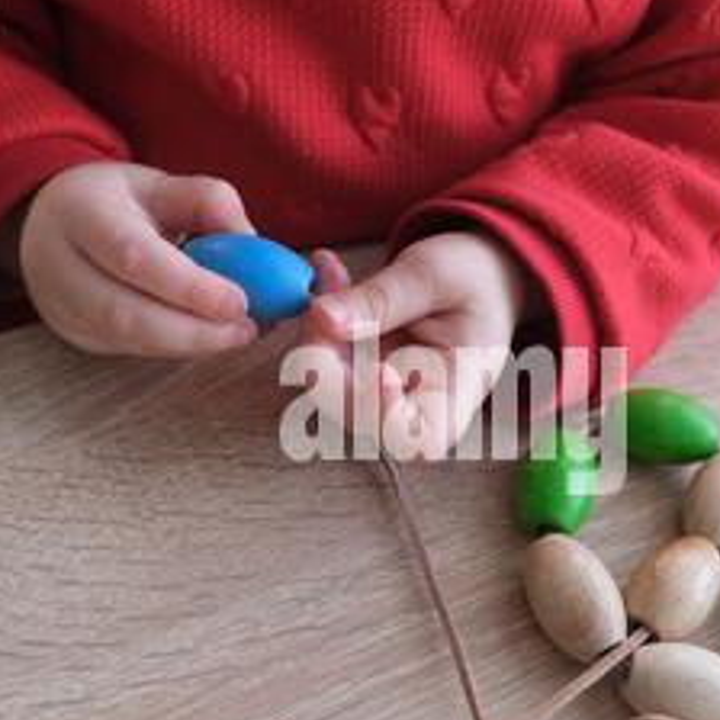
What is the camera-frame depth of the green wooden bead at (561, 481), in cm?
41.9
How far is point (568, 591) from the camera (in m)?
0.391
